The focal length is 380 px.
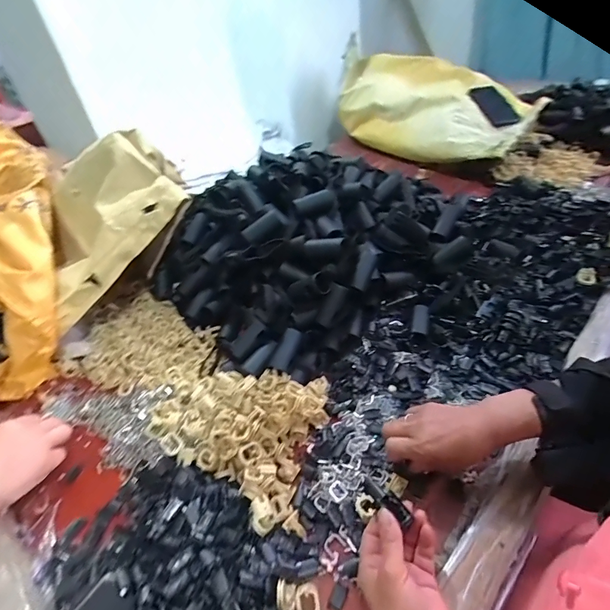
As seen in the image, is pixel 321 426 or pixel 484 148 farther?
pixel 484 148

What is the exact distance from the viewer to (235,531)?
1.261 feet

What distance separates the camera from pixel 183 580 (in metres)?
0.35

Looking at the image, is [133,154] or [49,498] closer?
[49,498]

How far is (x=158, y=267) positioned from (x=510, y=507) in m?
0.60

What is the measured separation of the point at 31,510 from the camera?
17.78 inches

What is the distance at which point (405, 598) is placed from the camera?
0.29m

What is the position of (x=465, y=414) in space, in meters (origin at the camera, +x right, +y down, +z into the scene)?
(0.170, 0.116, 0.398)

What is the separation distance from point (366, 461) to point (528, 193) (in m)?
0.67

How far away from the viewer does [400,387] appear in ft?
1.66

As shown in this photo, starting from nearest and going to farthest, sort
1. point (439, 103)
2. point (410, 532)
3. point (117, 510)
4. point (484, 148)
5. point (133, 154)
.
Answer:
point (410, 532)
point (117, 510)
point (133, 154)
point (484, 148)
point (439, 103)

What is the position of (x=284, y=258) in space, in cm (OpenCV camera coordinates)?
(-3.2, -7.2, 58.6)

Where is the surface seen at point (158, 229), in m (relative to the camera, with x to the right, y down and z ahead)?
(-0.228, -0.117, 0.586)

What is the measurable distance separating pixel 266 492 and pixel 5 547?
0.891 ft

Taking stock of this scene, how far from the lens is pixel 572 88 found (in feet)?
3.21

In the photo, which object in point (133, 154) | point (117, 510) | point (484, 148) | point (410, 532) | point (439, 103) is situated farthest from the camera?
point (439, 103)

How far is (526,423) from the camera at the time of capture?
1.207ft

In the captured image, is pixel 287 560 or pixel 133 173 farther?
pixel 133 173

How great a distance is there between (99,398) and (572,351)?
26.82 inches

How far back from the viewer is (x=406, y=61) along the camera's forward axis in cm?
96.1

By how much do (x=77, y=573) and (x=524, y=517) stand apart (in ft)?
1.49

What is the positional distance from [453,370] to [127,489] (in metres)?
0.44

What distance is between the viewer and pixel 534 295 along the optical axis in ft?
1.89
